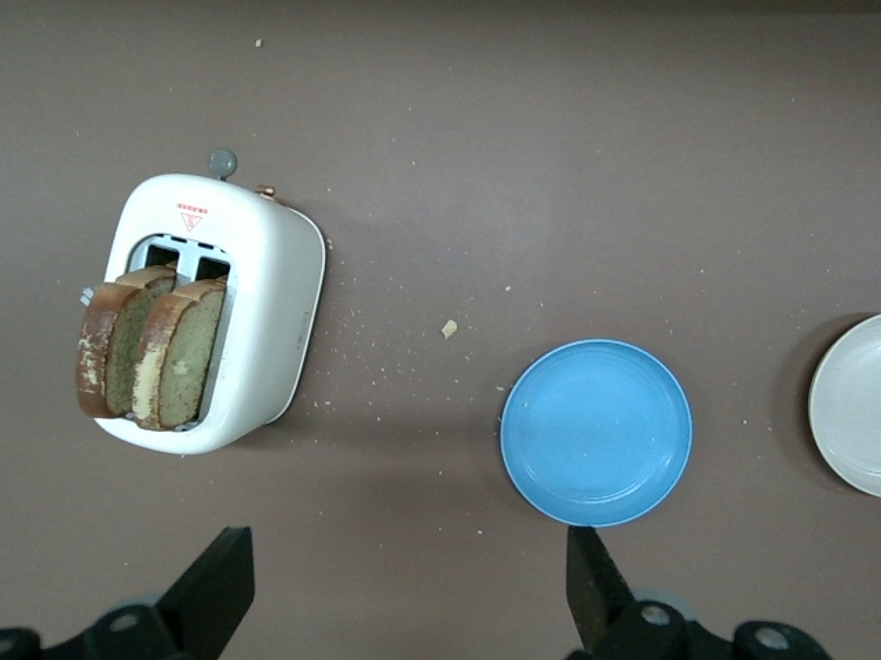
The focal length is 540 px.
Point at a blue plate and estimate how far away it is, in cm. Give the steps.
Location: (595, 418)
Opposite edges: (501, 433), (691, 433)
Size in pixels = 691 - 501 = 190 px
Real size: about 19.7 cm
Distance = focal length * real size / size in pixels = 540 * 19.7 / 190 = 56.0 cm
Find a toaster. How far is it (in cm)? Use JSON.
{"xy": [203, 223], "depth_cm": 40.9}
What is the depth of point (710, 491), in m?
0.574
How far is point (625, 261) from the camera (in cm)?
56.1
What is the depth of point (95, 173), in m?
0.569
